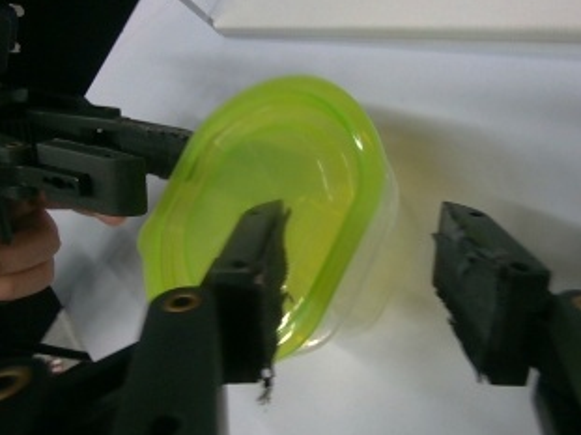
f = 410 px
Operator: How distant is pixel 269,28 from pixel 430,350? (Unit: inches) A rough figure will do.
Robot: 9in
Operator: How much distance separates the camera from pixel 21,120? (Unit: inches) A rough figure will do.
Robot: 8in
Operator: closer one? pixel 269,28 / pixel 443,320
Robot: pixel 443,320
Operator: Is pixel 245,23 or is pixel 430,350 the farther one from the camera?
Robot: pixel 245,23
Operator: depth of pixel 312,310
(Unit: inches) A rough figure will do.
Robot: 4in
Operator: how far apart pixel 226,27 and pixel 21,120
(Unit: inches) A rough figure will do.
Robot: 6in
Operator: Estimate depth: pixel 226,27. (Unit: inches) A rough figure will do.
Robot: 12in
